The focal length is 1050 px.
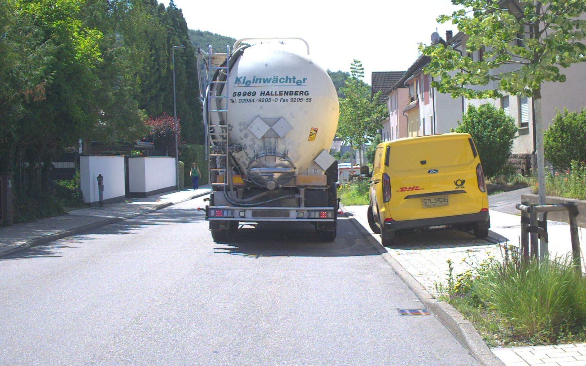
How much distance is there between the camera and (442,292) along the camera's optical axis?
12239 millimetres

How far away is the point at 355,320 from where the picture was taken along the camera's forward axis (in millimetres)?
10384

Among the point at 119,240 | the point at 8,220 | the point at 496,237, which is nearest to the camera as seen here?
the point at 496,237

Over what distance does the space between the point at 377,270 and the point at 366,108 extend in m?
24.4

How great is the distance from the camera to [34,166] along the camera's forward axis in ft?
92.9

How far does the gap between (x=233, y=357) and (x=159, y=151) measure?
4911 cm

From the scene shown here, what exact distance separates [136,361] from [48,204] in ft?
69.9

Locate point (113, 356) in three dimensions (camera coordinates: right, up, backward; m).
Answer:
(-1.43, -1.42, -8.43)

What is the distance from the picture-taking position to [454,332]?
956 cm

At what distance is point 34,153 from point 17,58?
26.1 ft

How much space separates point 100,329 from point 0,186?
15135mm

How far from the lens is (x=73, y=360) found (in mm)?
8141

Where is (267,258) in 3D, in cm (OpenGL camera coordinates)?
(-39, -130, -1731)

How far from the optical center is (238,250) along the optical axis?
1889 centimetres

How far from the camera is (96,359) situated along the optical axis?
326 inches

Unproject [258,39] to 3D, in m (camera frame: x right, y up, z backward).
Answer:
(-0.58, 2.52, -18.96)

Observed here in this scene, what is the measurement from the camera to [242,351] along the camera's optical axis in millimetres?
8588

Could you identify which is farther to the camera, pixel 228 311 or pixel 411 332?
pixel 228 311

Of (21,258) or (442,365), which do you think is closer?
(442,365)

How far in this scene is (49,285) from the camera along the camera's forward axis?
13355 millimetres

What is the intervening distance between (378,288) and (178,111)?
58109mm

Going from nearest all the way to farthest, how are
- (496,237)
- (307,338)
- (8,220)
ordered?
(307,338), (496,237), (8,220)
